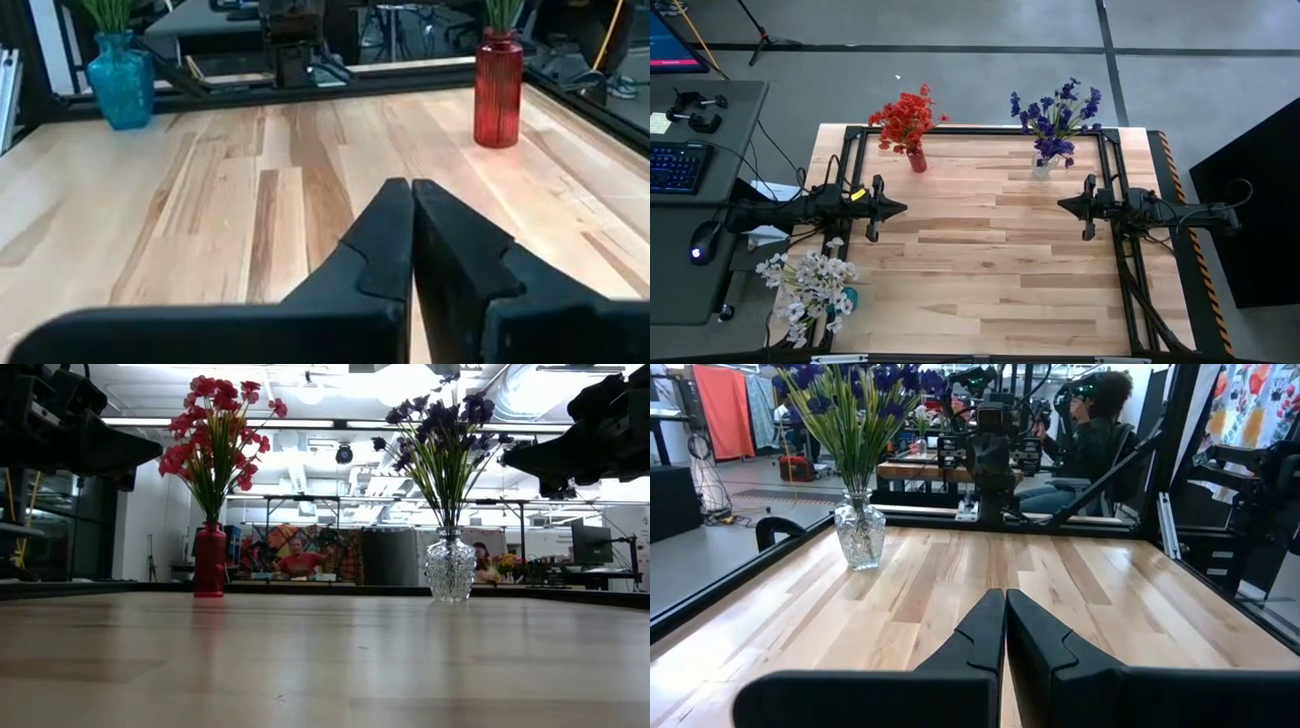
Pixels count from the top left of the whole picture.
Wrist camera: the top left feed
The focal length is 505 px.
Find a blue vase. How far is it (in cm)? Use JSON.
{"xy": [120, 81], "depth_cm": 64.9}
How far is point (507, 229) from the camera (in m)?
0.42
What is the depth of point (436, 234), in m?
0.08
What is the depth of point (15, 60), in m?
0.67
